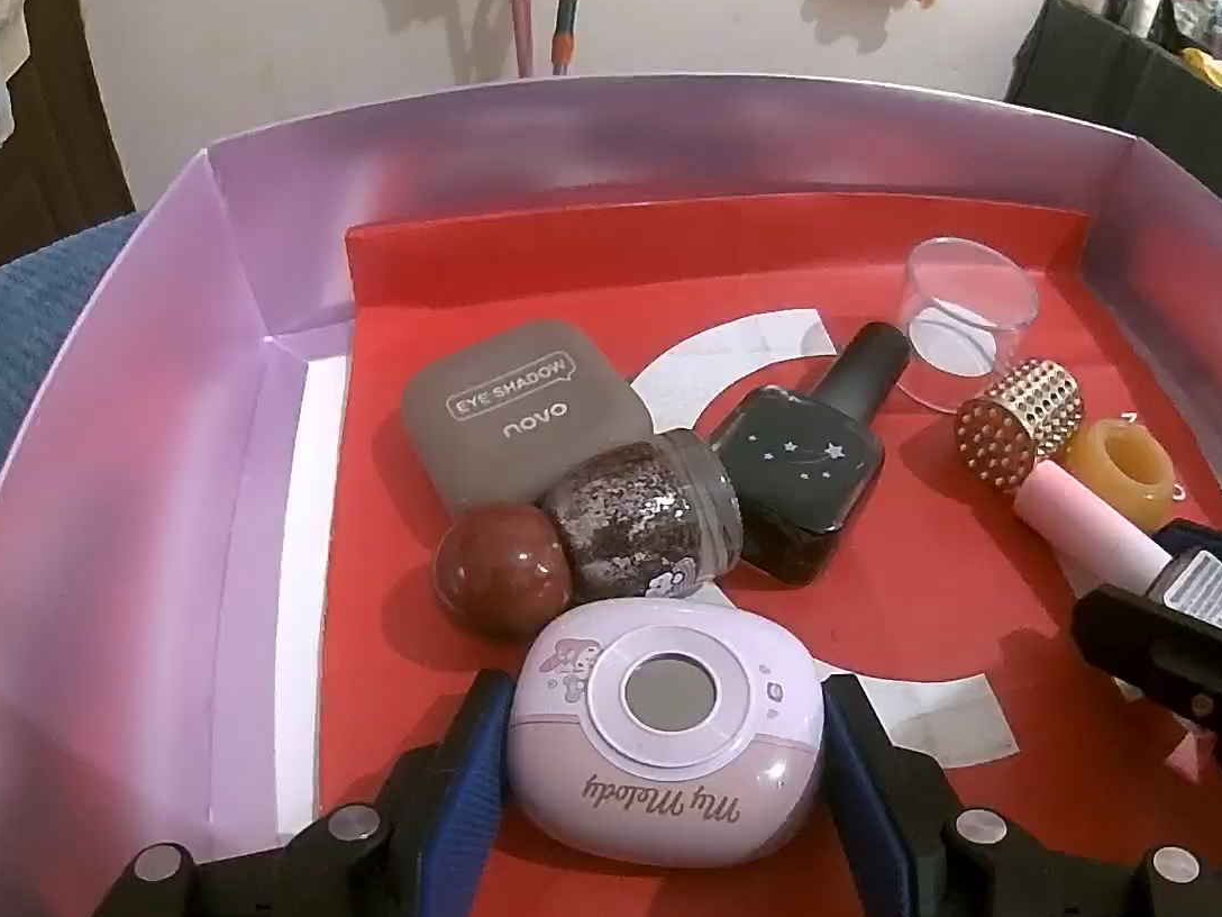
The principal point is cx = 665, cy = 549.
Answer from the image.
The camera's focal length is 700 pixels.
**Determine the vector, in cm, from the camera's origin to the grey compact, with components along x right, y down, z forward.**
(-3.0, -2.1, 14.3)

